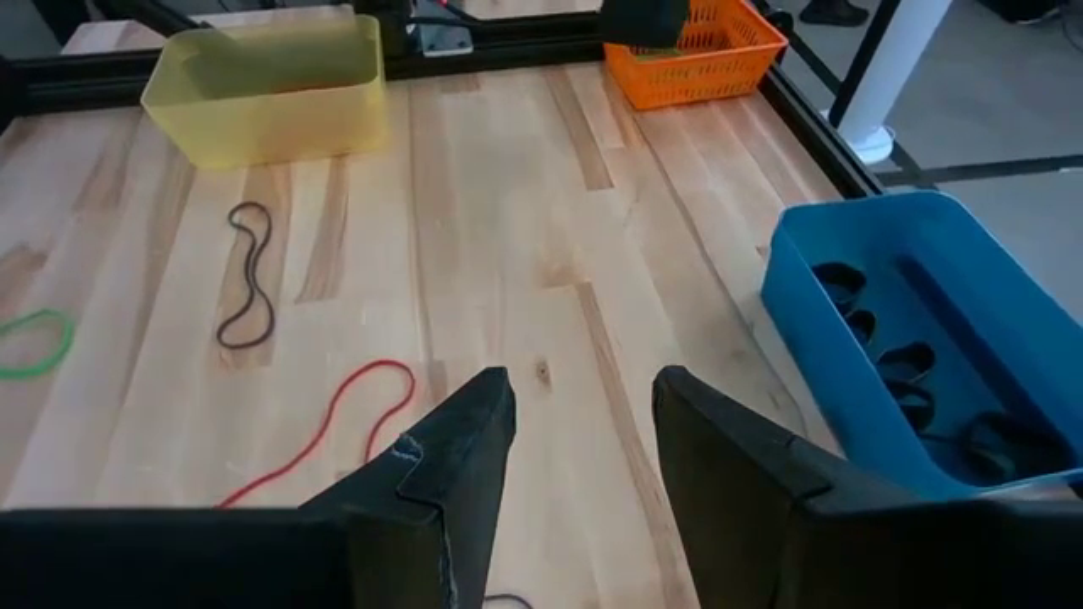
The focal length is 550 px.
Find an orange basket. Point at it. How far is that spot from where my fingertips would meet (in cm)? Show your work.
Where the fingertips would meet: at (592, 393), depth: about 10.9 cm
Orange basket: at (648, 76), depth: about 49.2 cm
Forward = object depth - fingertip depth = 49.2 - 10.9 = 38.3 cm
Right of the fingertips: about 8.8 cm
Down from the fingertips: about -21.8 cm
Straight-line distance = sqrt(forward^2 + right^2 + down^2) = sqrt(38.3^2 + 8.8^2 + (-21.8)^2) = 44.9 cm
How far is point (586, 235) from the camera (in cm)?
42.5
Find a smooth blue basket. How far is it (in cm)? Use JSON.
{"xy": [953, 296], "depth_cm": 36.2}
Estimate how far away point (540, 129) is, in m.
0.510
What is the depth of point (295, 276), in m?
0.398
